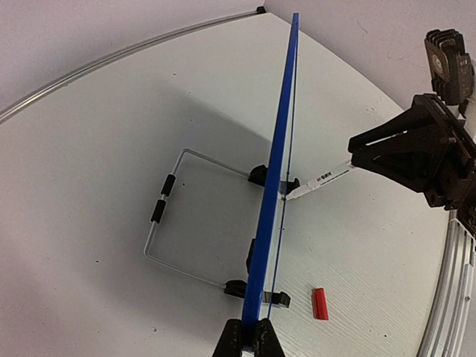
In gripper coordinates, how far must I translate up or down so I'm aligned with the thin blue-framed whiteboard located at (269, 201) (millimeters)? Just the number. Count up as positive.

35

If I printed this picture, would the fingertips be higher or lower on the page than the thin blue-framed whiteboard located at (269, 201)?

Lower.

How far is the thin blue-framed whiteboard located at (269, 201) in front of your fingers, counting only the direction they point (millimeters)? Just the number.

36

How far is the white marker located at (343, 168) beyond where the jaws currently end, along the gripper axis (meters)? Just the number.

0.160

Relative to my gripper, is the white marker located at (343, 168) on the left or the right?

right

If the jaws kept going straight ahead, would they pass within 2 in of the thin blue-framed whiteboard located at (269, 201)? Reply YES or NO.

YES.

